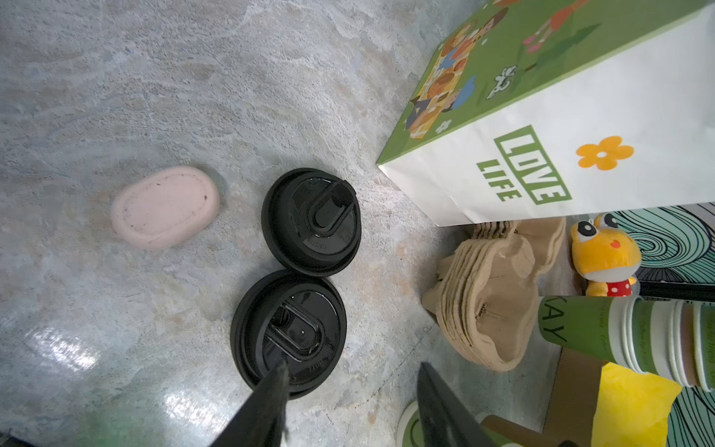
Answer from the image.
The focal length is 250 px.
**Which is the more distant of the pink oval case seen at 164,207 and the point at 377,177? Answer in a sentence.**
From the camera's viewpoint, the farther of the pink oval case seen at 164,207 and the point at 377,177 is the point at 377,177.

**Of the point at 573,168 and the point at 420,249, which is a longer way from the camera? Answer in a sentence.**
Of the point at 573,168 and the point at 420,249, the one sitting further away is the point at 420,249.

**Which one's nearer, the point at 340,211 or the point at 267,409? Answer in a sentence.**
When the point at 340,211 and the point at 267,409 are compared by distance to the camera, the closer is the point at 267,409.

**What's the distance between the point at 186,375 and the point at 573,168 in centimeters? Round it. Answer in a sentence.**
Going straight from the point at 186,375 to the point at 573,168 covers 29 cm.

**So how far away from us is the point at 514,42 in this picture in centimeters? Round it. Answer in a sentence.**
From the lens, the point at 514,42 is about 19 cm away.

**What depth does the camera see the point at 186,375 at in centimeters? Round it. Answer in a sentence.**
In camera coordinates, the point at 186,375 has a depth of 17 cm.

